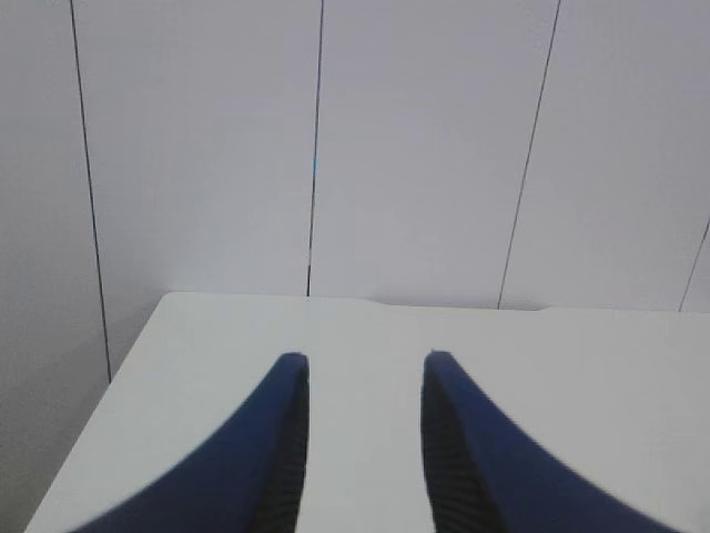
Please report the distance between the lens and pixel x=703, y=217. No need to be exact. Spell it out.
one hundred ten centimetres

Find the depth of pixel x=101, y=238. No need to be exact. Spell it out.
one hundred two centimetres

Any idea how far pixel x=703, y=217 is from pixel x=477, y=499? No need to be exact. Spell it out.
one hundred twenty-three centimetres

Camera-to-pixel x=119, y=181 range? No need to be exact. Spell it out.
ninety-seven centimetres

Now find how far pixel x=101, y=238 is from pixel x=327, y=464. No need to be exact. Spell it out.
sixty-three centimetres

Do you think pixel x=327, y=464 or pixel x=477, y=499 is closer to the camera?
pixel x=477, y=499

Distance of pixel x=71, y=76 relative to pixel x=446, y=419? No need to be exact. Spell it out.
ninety-eight centimetres

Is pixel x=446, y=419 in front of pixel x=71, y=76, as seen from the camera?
yes

